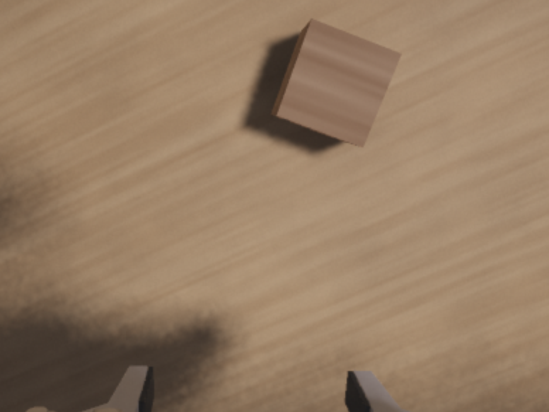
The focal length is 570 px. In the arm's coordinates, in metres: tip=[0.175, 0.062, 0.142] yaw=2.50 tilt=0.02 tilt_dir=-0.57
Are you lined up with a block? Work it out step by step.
Block: at (336, 82)
Going straight down, the gripper lands at: (243, 269)
Offset right in the picture: about 0.030 m
Offset up in the picture: about 0.081 m
Picture right, in the arm's axes = (cos(yaw), sin(yaw)) = (cos(2.50), sin(2.50)) = (-0.801, 0.598)
Picture up, in the arm's axes = (-sin(yaw), cos(yaw)) = (-0.598, -0.801)
Move = offset right * picture right + offset up * picture up = 0.030 * (-0.801, 0.598) + 0.081 * (-0.598, -0.801) = (-0.072, -0.047) m
Goal = tip + move = (0.175, 0.062) + (-0.072, -0.047) = (0.103, 0.015) m
Length of the move = sqrt((-0.072)^2 + (-0.047)^2) = 0.086 m
Lined up (within 0.02 m)? 0.086 >= 0.02, so no
